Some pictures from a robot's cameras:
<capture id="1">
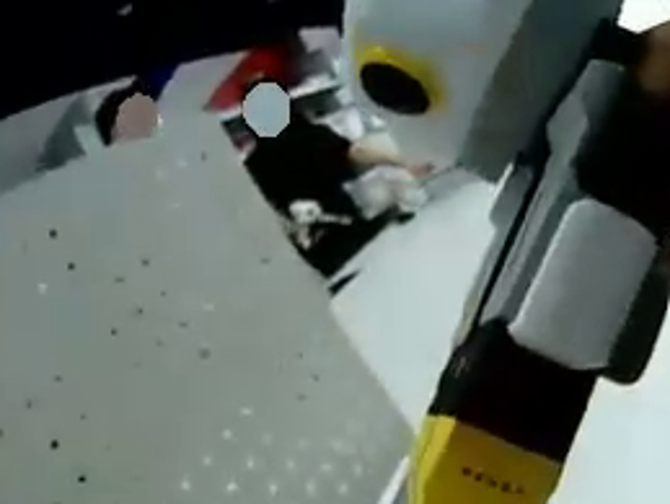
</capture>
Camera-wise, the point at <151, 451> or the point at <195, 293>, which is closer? Between the point at <151, 451> and the point at <195, 293>, the one that comes first in depth is the point at <151, 451>.
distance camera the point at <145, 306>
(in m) The point at <145, 306> has a depth from the camera of 0.364 m.
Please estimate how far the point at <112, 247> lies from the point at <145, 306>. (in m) The estimated distance from the point at <145, 306> to the point at <112, 247> is 0.047 m.
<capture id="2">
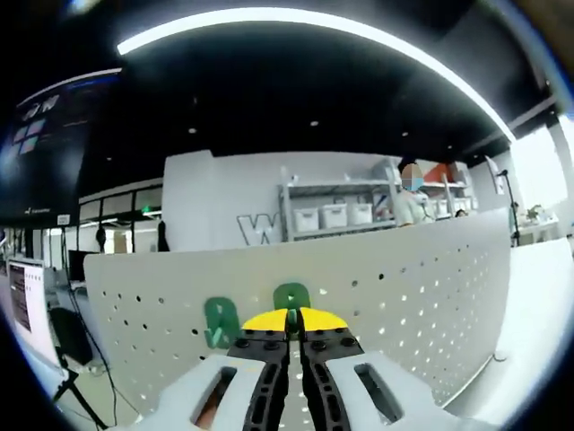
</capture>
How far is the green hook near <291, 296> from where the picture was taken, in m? By my estimate, the green hook near <291, 296> is 0.126 m from the camera.
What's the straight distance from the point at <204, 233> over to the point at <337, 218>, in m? A string stretched from the point at <204, 233> to the point at <337, 218> would measure 1.693 m.
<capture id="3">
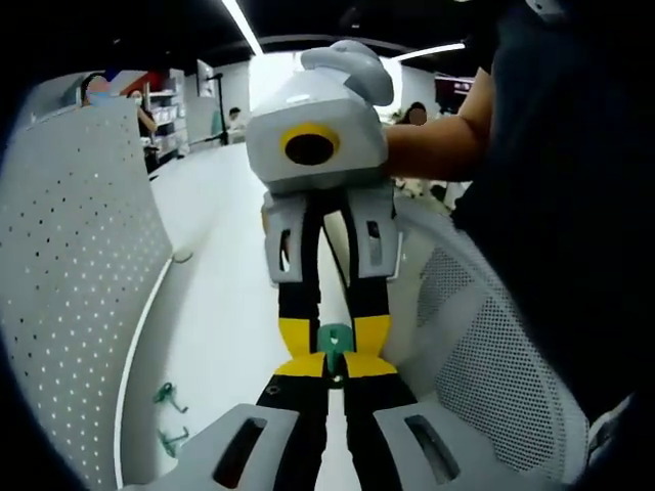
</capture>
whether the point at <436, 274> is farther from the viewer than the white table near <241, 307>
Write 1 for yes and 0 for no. 0
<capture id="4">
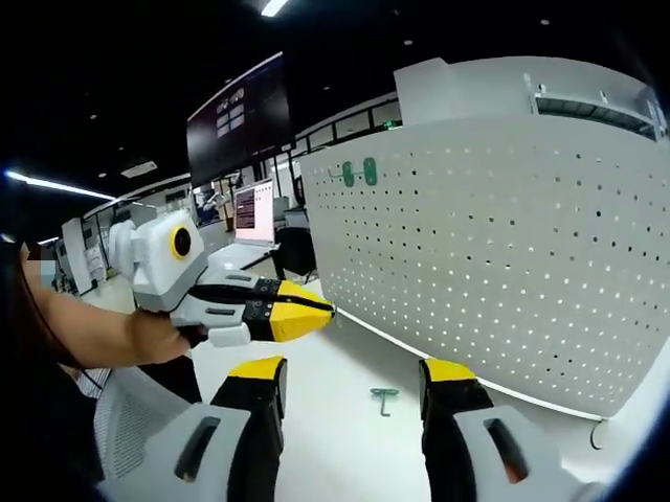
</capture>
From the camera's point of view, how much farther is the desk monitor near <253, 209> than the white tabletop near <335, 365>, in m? The desk monitor near <253, 209> is farther from the camera than the white tabletop near <335, 365> by 0.425 m.
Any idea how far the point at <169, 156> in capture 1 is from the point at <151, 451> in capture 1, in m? The distance from the point at <169, 156> in capture 1 to the point at <151, 451> in capture 1 is 0.221 m.
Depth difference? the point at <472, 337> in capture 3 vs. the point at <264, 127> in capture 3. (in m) How much farther the point at <472, 337> in capture 3 is than the point at <264, 127> in capture 3 from the camera: 0.089 m.
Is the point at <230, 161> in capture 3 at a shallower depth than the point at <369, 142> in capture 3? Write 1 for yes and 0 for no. 0
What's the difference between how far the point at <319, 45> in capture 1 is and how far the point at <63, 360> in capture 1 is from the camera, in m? The point at <319, 45> in capture 1 sits deeper in the scene than the point at <63, 360> in capture 1, by 4.805 m.
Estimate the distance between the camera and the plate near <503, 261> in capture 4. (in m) The camera is separated from the plate near <503, 261> in capture 4 by 0.209 m.
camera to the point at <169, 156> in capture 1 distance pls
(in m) Seen from the camera, the point at <169, 156> in capture 1 lies at a depth of 0.425 m.
